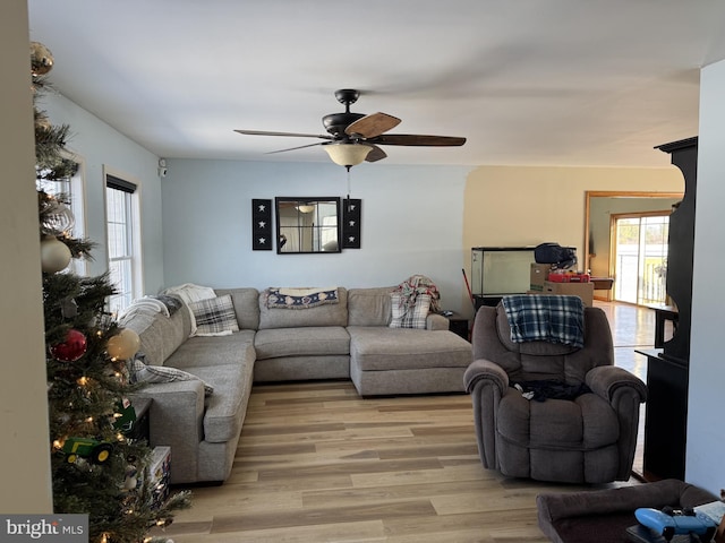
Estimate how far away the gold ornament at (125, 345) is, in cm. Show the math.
Endpoints: (106, 344), (140, 344)
Real span ≈ 9.6 cm
Span in the image = 140 - 106 = 34 px
Focal length ≈ 480 px
Distance = focal length · real span / span in the image = 480 · 9.6 / 34 = 135.5 cm
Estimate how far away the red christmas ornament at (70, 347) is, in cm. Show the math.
Endpoints: (83, 333), (57, 360)
Real span ≈ 9.4 cm
Span in the image = √((83 - 57)² + (360 - 333)²) = 37 px
Distance = focal length · real span / span in the image = 480 · 9.4 / 37 = 121.9 cm
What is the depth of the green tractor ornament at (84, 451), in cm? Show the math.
Endpoints: (61, 448), (111, 452)
Real span ≈ 14.1 cm
Span in the image = √((111 - 61)² + (452 - 448)²) = 50 px
Distance = focal length · real span / span in the image = 480 · 14.1 / 50 = 135.4 cm
